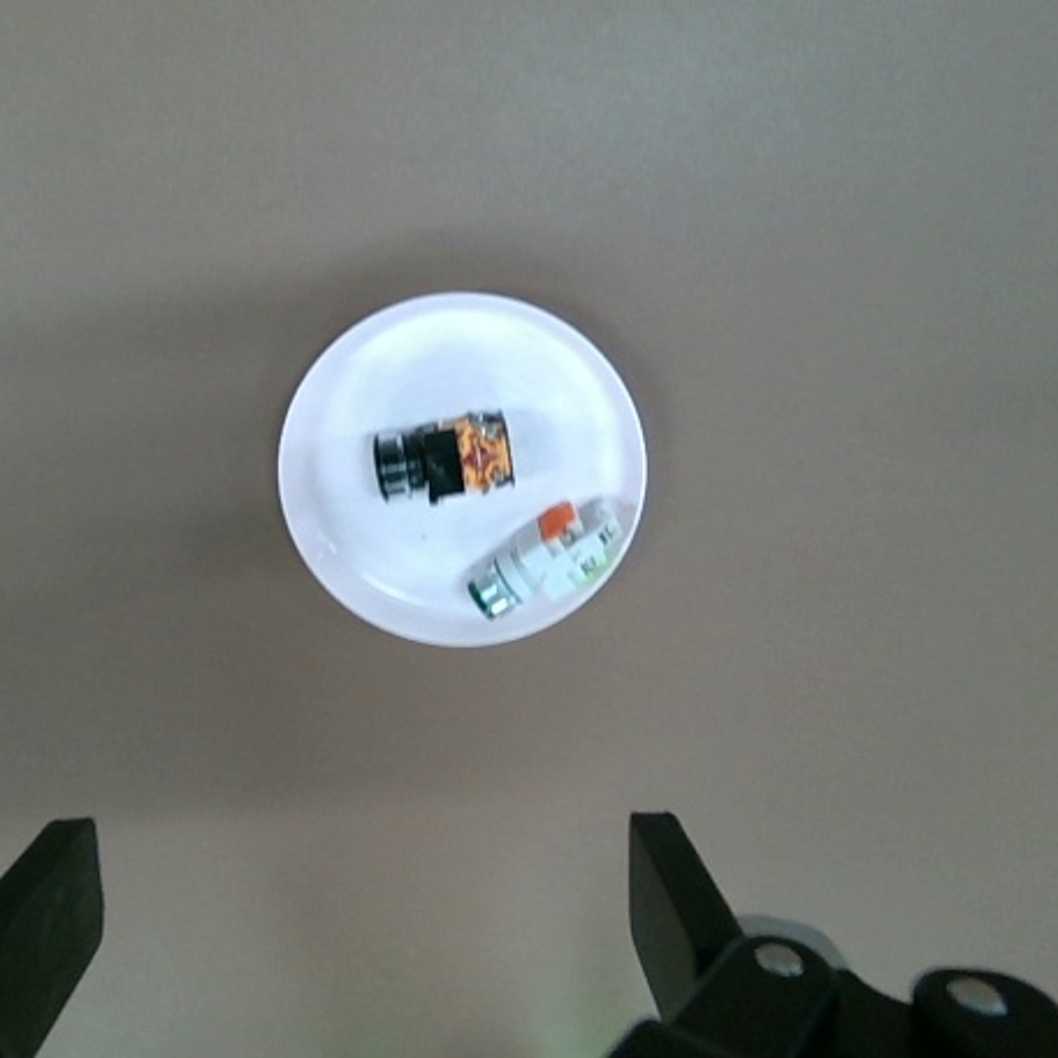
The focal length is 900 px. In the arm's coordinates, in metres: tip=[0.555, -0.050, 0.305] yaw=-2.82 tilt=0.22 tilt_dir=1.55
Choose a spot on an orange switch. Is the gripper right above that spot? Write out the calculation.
Orange switch: at (448, 458)
Where the gripper would land: (437, 440)
Error right in the picture: about 0.006 m
Error up in the picture: about -0.008 m
Picture right, in the arm's axes = (cos(yaw), sin(yaw)) = (cos(-2.82), sin(-2.82)) = (-0.949, -0.316)
Picture up, in the arm's axes = (-sin(yaw), cos(yaw)) = (0.316, -0.949)
Move = error right * picture right + error up * picture up = 0.006 * (-0.949, -0.316) + (-0.008) * (0.316, -0.949) = (-0.008, 0.006) m
Goal = tip + move = (0.555, -0.050) + (-0.008, 0.006) = (0.547, -0.044) m
Length of the move = sqrt((-0.008)^2 + 0.006^2) = 0.010 m
Lined up (within 0.02 m)? 0.010 < 0.02, so yes
